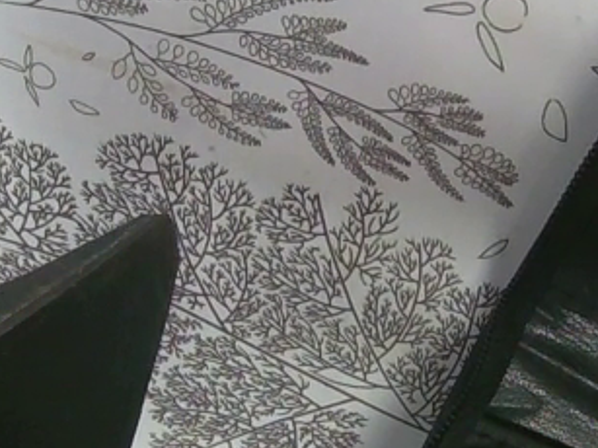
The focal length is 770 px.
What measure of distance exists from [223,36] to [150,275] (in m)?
0.049

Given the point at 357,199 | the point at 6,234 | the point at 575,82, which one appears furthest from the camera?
the point at 6,234

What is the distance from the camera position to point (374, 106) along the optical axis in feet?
0.498

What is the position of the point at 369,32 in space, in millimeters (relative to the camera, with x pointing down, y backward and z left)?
(-37, -145, -13)

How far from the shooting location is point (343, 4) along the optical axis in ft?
0.472

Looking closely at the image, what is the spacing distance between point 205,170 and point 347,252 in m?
0.036

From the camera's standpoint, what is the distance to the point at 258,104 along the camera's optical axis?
158 millimetres

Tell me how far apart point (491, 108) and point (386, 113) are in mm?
21

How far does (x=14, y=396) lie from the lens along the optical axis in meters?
0.097

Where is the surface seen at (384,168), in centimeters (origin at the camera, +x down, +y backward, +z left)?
(-1.2, -15.8, -1.8)

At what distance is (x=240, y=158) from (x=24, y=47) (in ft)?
0.165

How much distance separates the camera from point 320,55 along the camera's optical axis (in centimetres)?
15.0

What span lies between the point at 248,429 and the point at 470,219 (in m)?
0.083

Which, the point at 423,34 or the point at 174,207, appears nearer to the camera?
the point at 423,34

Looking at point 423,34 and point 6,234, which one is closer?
point 423,34

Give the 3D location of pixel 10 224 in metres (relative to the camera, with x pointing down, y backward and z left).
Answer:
(0.000, -0.188, 0.066)

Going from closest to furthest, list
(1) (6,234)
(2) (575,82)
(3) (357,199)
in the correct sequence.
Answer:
(2) (575,82) < (3) (357,199) < (1) (6,234)

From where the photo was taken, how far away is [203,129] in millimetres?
164

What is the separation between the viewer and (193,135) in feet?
0.542

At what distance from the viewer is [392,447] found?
194mm

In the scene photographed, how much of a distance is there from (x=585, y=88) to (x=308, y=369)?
0.305ft

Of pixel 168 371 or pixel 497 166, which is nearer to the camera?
pixel 497 166

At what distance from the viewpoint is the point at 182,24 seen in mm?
154
